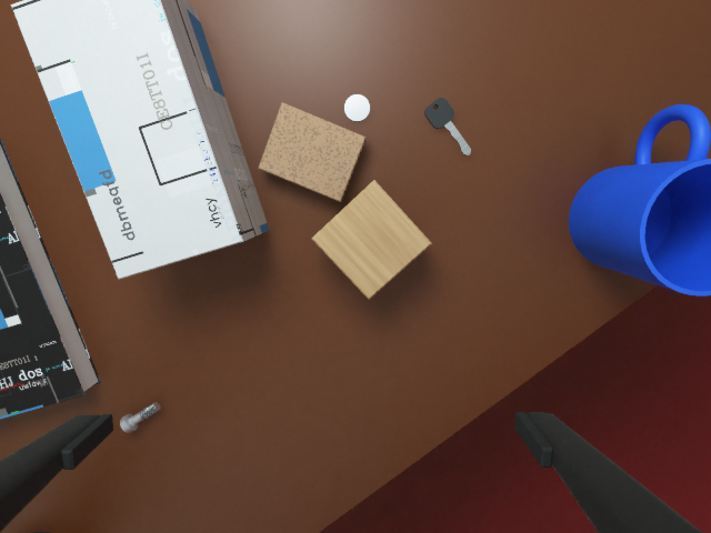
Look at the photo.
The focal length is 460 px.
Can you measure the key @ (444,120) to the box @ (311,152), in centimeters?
11

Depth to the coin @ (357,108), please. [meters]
0.36

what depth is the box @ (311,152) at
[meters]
0.35

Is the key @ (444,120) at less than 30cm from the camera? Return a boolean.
false

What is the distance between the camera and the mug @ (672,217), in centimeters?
37

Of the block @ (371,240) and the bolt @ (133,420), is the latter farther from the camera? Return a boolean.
true

